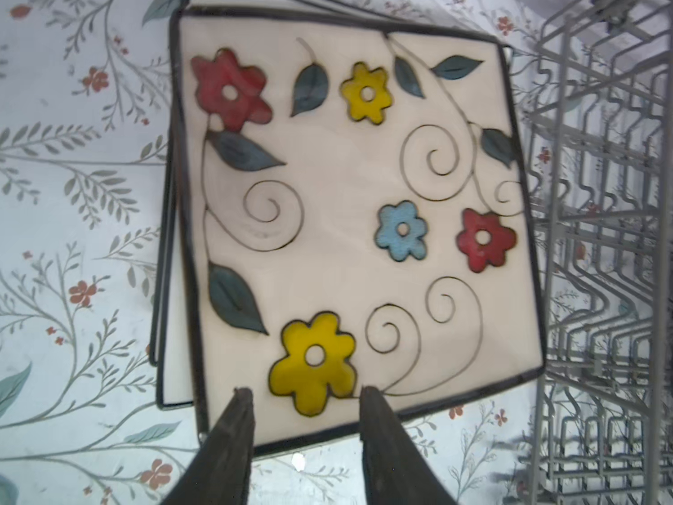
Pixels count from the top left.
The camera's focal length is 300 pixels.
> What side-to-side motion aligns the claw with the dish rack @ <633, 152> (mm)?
316 to the right
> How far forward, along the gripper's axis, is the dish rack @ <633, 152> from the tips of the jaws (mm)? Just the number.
227
